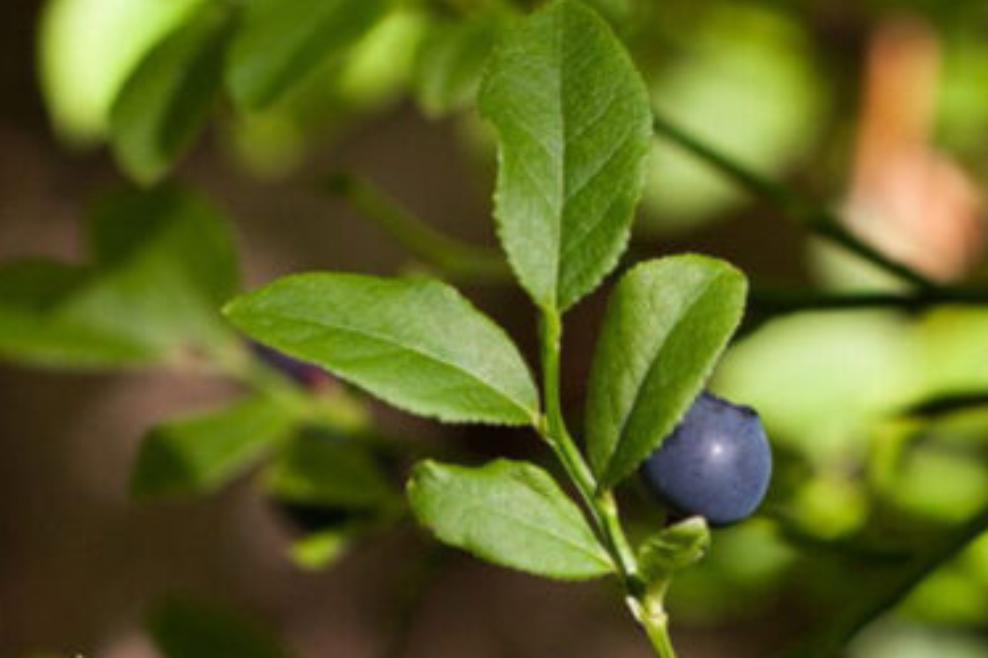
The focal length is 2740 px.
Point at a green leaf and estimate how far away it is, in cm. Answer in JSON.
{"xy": [566, 149], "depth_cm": 15.6}
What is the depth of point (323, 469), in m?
0.210
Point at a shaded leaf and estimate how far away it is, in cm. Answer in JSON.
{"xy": [394, 342], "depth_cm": 15.5}
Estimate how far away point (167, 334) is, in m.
0.215
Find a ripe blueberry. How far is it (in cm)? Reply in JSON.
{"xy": [711, 463], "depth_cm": 16.2}
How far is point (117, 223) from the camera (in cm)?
21.6
